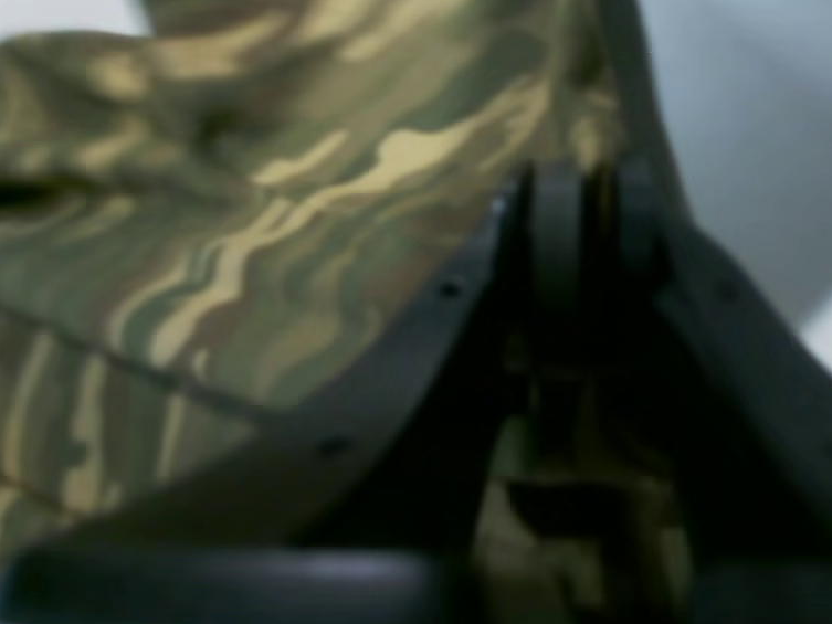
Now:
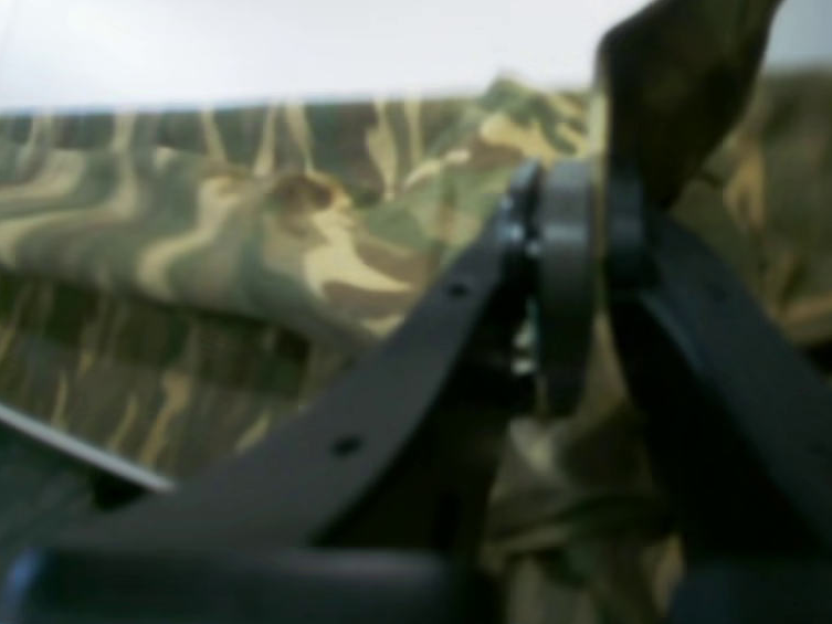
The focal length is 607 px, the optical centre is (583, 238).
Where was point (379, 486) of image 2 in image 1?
on the gripper
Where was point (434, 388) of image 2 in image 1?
on the gripper
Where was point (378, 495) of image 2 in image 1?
on the gripper
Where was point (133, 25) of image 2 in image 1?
out of view
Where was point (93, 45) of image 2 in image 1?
out of view
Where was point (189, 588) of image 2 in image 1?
on the gripper
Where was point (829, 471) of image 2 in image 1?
on the gripper
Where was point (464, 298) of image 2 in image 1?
on the gripper
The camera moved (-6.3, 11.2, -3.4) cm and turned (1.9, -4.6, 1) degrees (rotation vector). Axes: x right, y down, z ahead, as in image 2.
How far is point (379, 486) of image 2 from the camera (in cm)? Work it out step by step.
Same point in image 1: it moves with the camera, so can't triangulate
Depth ≈ 5.5 cm
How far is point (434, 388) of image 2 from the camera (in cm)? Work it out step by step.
Same point in image 1: it moves with the camera, so can't triangulate
Depth ≈ 6.7 cm
